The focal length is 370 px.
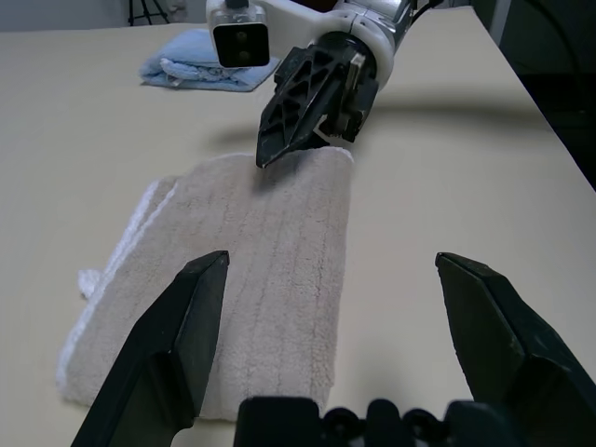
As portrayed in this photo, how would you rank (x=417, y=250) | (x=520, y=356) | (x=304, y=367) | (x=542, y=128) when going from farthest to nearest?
1. (x=542, y=128)
2. (x=417, y=250)
3. (x=304, y=367)
4. (x=520, y=356)

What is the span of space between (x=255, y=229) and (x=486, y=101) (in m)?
0.286

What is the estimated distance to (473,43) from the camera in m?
0.503

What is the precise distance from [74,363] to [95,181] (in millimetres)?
191

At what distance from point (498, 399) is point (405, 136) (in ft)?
0.954

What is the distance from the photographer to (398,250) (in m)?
0.239

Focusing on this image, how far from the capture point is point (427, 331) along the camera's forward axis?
196 millimetres

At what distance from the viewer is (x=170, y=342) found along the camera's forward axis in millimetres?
75

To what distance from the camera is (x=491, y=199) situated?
26.6 cm

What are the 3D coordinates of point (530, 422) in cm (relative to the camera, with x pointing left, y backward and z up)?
(-5.0, -7.8, -4.2)

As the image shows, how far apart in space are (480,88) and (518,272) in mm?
267

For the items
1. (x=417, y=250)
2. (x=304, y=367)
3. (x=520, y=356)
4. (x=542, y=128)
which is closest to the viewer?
(x=520, y=356)

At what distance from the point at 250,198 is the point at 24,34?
2.868ft

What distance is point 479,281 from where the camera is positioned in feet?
0.318

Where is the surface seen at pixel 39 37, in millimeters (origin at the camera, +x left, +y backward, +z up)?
(547, -779, 404)

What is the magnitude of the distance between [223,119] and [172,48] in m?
0.160

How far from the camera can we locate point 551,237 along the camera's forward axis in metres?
0.235

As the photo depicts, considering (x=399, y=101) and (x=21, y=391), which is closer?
(x=21, y=391)

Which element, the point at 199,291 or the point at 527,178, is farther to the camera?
the point at 527,178

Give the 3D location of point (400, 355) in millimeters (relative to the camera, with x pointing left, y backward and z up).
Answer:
(-53, -188, -65)

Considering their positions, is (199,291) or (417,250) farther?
(417,250)

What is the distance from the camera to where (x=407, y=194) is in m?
0.279

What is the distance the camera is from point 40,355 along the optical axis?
207 mm
